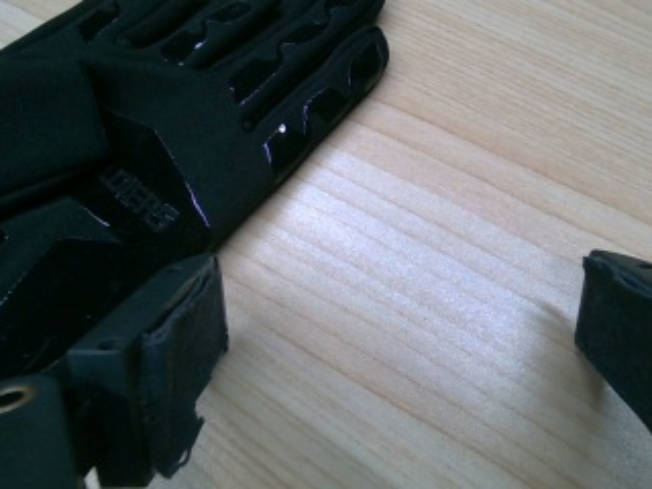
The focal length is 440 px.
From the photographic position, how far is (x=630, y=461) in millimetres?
97

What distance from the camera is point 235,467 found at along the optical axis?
0.10m

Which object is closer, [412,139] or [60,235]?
[60,235]

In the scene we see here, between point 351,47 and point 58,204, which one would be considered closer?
point 58,204

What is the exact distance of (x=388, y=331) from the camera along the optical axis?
0.12m

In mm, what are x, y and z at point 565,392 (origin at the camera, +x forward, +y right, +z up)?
(105, 59, -37)

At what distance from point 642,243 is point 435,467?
3.33 inches

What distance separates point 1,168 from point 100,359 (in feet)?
0.26

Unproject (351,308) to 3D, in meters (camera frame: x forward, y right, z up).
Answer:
(0.118, 0.007, -0.017)

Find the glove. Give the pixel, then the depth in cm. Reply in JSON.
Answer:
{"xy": [133, 143], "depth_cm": 12.6}

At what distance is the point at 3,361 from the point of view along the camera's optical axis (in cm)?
10.4

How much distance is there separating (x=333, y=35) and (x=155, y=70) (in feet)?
0.19

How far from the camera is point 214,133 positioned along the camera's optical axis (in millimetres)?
130

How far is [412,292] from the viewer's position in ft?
0.39

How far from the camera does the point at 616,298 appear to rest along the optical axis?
78 mm

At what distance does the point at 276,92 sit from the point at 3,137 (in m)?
0.07

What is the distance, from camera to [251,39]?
0.485ft

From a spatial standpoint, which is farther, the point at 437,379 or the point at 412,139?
the point at 412,139
